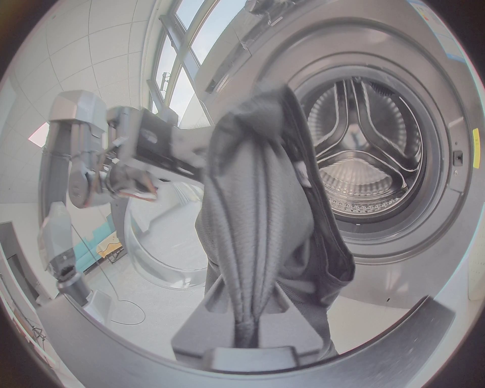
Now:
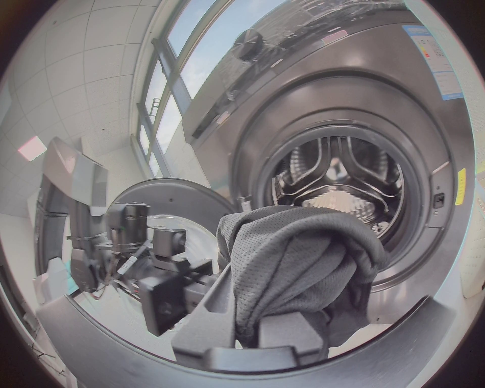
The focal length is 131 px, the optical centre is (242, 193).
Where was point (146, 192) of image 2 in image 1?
hidden
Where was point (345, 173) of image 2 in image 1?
[363, 141]
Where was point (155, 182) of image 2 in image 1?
hidden
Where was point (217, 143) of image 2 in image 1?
[231, 95]
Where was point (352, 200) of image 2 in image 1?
[369, 170]
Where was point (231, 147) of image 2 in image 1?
[244, 96]
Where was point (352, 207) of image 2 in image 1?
[368, 177]
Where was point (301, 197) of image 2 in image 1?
[316, 164]
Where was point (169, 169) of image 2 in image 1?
hidden
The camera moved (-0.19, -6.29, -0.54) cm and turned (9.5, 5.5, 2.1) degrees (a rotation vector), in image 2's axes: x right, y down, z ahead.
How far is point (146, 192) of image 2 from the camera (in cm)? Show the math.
In image 1: hidden, so can't triangulate
Depth ≈ 25.7 cm
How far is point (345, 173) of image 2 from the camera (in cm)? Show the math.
In image 1: (363, 141)
Lens distortion: too large to triangulate
Depth ≈ 38.2 cm
